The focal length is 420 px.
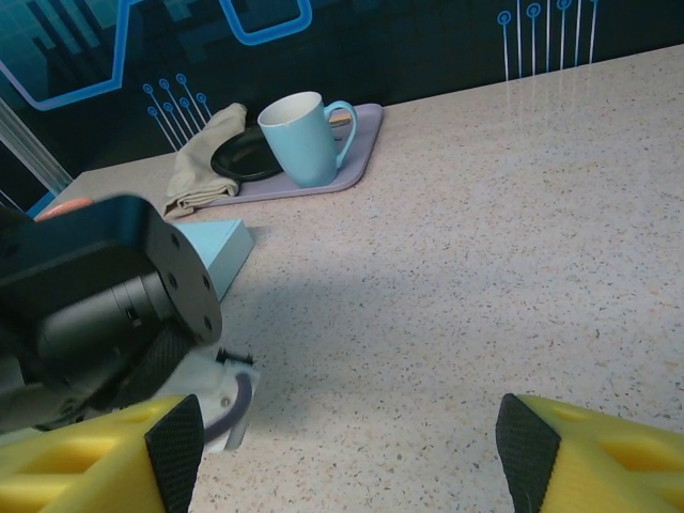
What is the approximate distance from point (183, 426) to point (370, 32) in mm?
647

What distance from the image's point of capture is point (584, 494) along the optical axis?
0.061 meters

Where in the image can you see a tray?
[358,139]

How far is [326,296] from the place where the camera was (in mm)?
415

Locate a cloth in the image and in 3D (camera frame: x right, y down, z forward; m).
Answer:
(203,159), at (-0.221, -0.159, 0.658)

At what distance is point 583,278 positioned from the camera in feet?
1.115

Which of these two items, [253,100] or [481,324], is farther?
[253,100]

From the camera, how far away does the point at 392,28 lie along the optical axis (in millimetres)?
600

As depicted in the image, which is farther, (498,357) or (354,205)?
(354,205)

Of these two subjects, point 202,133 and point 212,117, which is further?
point 212,117

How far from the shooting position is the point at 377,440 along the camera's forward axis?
0.298 metres

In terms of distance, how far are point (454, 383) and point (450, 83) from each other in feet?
1.632

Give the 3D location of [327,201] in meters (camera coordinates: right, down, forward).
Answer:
(-0.020, -0.075, 0.533)

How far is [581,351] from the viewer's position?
298mm

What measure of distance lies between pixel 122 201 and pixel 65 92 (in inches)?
32.04

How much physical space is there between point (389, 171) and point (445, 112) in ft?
0.482

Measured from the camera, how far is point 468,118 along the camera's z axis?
1.883 ft

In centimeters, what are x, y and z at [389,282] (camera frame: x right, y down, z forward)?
(4.4, 2.1, 40.3)

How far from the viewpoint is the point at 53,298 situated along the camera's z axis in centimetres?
14.5
